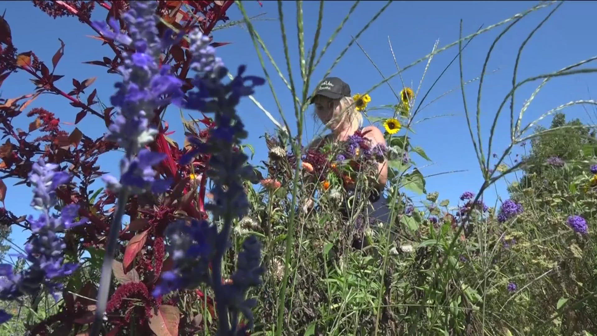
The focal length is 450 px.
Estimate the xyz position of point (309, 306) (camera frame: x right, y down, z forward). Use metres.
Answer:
(0.05, 0.59, 1.90)

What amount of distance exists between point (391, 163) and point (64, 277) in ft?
6.36

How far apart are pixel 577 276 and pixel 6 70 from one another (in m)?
2.66

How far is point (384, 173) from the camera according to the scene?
2.99 metres

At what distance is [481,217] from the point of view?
1.97 metres

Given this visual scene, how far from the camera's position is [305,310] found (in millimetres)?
1826

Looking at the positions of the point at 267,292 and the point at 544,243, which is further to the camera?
the point at 544,243

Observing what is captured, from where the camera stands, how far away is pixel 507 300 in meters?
1.94

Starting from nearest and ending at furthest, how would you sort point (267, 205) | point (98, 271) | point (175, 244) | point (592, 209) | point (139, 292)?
point (175, 244) → point (139, 292) → point (98, 271) → point (267, 205) → point (592, 209)

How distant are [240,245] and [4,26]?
1.20 m

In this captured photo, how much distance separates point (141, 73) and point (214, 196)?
231 mm

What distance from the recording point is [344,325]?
6.61 feet

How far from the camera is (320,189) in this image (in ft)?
7.36

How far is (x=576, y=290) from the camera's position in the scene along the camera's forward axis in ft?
6.89

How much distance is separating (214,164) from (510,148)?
2.76 feet

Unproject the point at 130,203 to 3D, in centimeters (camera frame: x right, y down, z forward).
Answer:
(-65, 14, 173)

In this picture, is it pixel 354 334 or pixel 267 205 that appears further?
pixel 267 205

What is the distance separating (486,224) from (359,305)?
2.37 feet

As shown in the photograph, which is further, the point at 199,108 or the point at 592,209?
the point at 592,209

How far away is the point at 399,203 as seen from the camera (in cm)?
200

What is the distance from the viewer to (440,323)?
1.95 metres

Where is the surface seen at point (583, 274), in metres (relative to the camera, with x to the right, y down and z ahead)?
(1.41, 0.53, 2.21)

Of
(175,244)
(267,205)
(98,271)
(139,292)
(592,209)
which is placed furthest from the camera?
(592,209)
